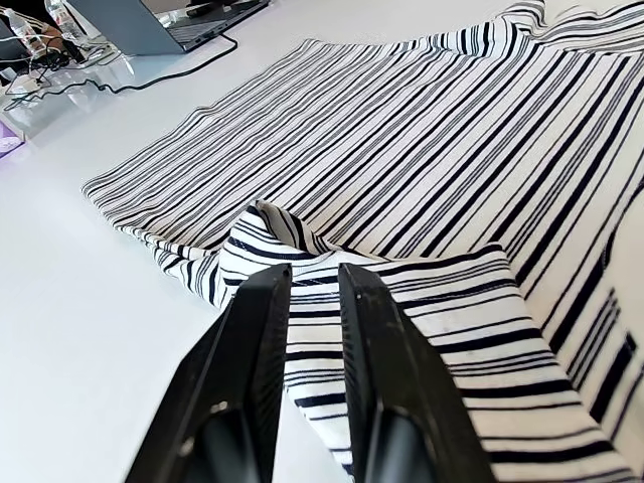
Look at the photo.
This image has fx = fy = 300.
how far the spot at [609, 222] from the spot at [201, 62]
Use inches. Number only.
22.4
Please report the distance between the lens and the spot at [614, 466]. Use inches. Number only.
3.4
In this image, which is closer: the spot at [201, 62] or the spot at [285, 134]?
spot at [285, 134]
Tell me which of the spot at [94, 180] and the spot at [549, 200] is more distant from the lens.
spot at [94, 180]
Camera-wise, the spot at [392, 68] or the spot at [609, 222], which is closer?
spot at [609, 222]
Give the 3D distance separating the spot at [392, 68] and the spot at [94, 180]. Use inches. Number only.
13.0
